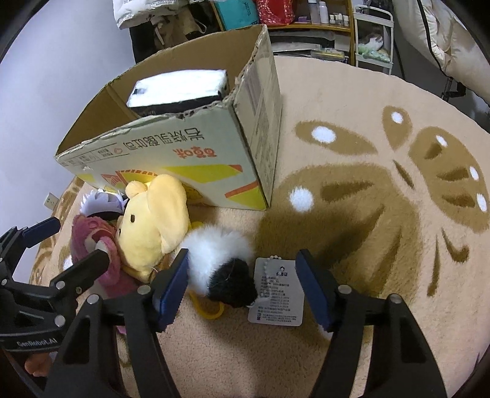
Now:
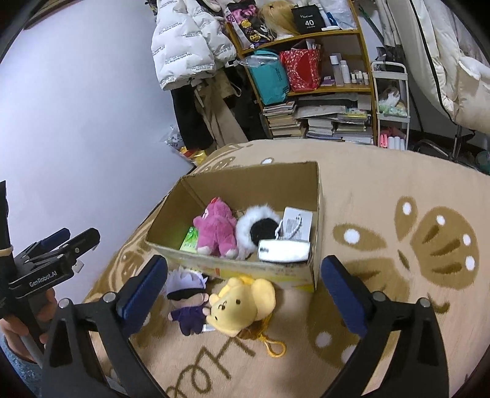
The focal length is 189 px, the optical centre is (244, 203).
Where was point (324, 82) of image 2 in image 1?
[298, 20]
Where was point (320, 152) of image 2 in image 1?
[283, 63]
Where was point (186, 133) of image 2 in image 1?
hidden
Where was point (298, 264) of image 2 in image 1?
[201, 106]
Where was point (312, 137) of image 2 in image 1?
hidden
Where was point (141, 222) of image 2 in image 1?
hidden
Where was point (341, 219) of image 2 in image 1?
[306, 116]
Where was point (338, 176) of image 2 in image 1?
[304, 80]
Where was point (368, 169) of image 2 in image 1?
[343, 77]
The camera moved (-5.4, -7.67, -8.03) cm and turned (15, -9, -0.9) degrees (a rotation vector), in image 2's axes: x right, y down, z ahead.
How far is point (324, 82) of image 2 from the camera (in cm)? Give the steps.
In image 1: (298, 20)
Lens distortion: too large to triangulate
Depth ≈ 86.7 cm
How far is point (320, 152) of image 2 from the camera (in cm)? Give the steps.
In image 1: (283, 63)
Lens distortion: too large to triangulate
Depth ≈ 44.3 cm
